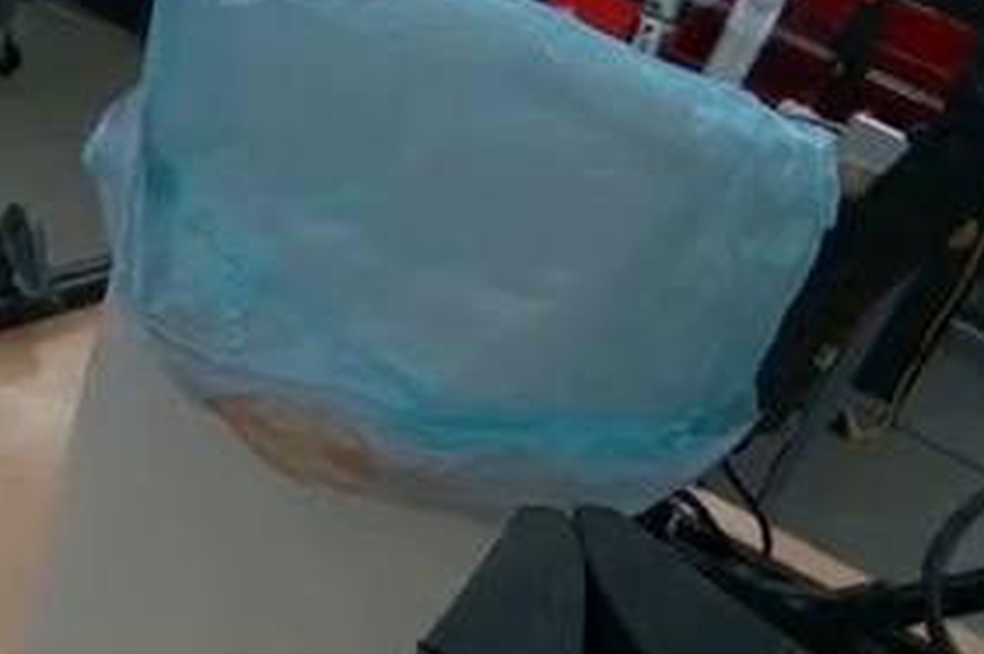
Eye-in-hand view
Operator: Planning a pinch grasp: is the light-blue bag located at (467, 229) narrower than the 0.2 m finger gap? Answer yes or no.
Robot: yes
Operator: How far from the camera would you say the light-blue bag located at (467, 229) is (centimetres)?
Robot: ~27.9 cm
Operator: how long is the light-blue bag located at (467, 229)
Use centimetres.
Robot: ~18.6 cm
